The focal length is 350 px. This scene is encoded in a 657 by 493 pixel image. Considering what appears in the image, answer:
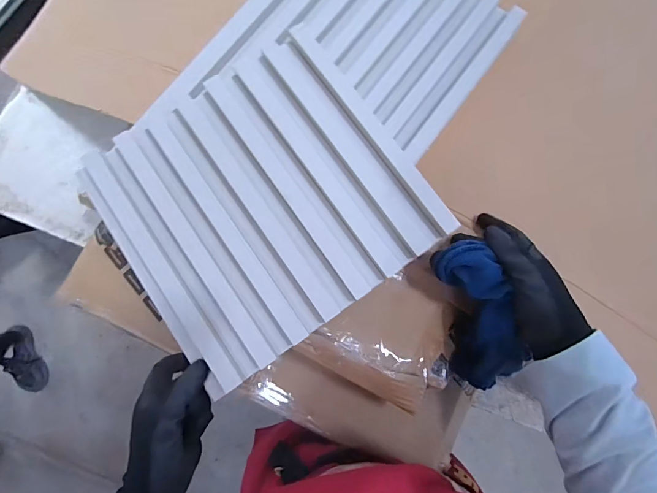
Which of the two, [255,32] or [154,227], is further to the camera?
[255,32]

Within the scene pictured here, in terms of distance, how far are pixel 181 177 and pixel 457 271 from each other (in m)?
0.30

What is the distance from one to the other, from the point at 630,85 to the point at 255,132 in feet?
2.19

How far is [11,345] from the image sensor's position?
1.20 metres

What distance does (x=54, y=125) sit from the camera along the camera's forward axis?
2.079 ft

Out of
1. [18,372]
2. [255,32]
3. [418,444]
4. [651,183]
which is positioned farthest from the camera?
[18,372]

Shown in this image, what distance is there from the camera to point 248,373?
33.5 cm

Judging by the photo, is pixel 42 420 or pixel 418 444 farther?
pixel 42 420

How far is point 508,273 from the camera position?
0.34 m

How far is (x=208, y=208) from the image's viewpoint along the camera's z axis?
1.193ft

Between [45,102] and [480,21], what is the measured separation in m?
0.72

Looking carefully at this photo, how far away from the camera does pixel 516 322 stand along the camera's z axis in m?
0.35

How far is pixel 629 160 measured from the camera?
24.55 inches

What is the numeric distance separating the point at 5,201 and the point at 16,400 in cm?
101.0

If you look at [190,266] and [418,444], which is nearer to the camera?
[190,266]

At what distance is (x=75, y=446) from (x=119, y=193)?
1356 mm

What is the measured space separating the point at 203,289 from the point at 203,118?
0.18 meters

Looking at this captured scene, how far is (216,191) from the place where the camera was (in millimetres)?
367

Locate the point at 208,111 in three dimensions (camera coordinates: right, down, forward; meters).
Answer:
(-0.129, -0.145, 0.379)

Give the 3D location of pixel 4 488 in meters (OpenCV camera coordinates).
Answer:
(-1.073, 0.801, 1.167)

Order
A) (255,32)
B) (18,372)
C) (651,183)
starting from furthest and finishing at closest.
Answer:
1. (18,372)
2. (651,183)
3. (255,32)

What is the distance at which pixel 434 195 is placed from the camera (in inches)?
14.16

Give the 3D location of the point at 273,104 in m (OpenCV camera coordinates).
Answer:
(-0.059, -0.153, 0.380)
